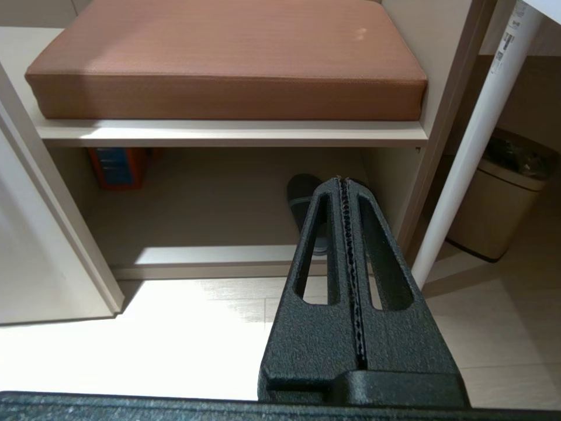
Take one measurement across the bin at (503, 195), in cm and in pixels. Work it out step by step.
Real span ≈ 32.6 cm
Opposite edges: (476, 256), (529, 139)
Span in the image = √((529 - 476)² + (256 - 139)²) = 128 px
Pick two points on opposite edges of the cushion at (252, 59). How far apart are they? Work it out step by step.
Real span ≈ 66.6 cm
Opposite edges: (37, 58), (415, 60)
Span in the image = √((415 - 37)² + (60 - 58)²) = 378 px
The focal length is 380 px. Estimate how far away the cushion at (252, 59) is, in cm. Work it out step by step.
Distance from the camera = focal length · real span / span in the image = 380 · 66.6 / 378 = 67.0 cm
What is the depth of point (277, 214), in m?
1.018
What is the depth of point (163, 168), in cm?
111.7
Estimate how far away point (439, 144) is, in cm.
68.6
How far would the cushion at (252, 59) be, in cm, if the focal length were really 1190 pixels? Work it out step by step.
Distance from the camera = focal length · real span / span in the image = 1190 · 66.6 / 378 = 209.7 cm
